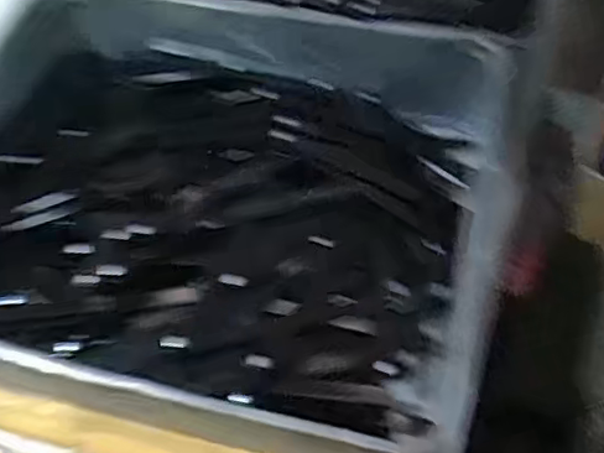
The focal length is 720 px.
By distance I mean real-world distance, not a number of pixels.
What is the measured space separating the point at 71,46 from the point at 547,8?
1.719ft

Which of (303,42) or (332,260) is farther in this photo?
(303,42)

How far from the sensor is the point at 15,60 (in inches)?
29.00

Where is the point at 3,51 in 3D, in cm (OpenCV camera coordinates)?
(-29.3, -17.2, 71.6)

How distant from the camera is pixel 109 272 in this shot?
24.91 inches

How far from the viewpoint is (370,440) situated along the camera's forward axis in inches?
23.21

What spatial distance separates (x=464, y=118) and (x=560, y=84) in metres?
0.138

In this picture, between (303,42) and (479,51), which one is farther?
(303,42)

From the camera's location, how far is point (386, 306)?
0.645 m

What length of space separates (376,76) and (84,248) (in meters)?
0.341

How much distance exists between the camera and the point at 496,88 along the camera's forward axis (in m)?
0.681

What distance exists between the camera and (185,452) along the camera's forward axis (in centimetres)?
63.0

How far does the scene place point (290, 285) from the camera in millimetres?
631

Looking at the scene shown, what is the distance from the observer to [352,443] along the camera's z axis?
1.961 feet

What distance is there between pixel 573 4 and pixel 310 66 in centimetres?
28.1

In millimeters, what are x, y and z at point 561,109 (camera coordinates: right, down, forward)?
(273, -123, 754)

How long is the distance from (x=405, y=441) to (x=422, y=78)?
356mm

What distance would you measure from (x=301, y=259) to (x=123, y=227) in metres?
0.158

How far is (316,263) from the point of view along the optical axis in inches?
25.27

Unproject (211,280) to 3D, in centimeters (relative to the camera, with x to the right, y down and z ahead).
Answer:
(-7.8, 4.6, 62.6)

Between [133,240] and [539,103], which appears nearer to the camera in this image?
[133,240]
